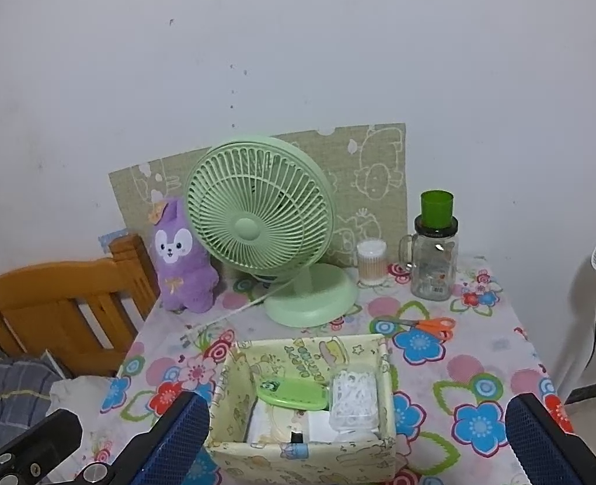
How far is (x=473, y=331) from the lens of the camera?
1.700ft

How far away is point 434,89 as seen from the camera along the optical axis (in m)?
0.569

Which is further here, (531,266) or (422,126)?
(531,266)

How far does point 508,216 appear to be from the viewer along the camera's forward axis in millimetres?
665

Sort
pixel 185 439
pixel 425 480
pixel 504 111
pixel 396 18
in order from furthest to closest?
pixel 504 111 > pixel 396 18 > pixel 425 480 > pixel 185 439

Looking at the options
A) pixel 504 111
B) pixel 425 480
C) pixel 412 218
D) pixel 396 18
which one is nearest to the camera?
pixel 425 480

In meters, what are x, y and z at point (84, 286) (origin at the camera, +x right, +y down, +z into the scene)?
(-0.550, 0.089, 0.801)

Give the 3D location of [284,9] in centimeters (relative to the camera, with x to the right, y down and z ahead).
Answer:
(-4.0, -40.3, 52.7)

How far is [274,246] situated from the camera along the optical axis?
492 millimetres

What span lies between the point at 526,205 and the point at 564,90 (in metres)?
0.269

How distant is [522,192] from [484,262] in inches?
6.77

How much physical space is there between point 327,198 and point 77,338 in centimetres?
89.1

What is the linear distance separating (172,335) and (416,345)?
451mm

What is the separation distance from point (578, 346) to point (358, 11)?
1.072 metres

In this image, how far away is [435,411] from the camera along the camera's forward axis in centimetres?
40.6

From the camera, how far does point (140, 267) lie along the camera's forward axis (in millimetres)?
749

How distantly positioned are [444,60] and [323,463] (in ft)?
2.090

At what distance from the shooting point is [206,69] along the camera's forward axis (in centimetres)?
58.9

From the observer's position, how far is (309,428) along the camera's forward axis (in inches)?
14.80

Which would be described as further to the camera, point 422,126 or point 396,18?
point 422,126

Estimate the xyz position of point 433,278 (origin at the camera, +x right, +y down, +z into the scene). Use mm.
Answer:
(229, 58, 577)

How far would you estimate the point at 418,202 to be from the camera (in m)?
0.676

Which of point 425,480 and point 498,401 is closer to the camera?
point 425,480
